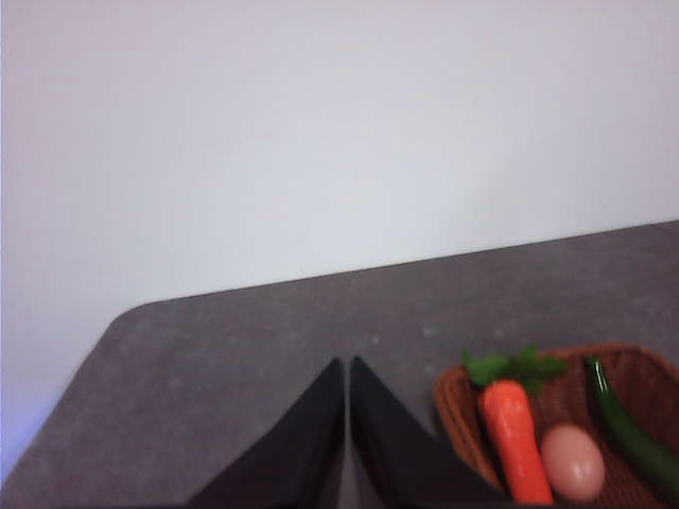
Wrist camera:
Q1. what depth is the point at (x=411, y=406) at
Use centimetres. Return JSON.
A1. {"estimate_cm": 48}

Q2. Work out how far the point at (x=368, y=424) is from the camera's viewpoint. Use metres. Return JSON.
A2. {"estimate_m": 0.09}

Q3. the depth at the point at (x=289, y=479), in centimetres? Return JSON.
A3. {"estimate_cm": 7}

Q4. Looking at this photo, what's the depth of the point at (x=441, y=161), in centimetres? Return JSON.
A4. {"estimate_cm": 71}

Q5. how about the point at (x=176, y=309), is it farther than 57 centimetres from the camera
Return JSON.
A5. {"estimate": true}

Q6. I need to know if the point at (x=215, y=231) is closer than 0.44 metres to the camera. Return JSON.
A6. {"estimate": false}

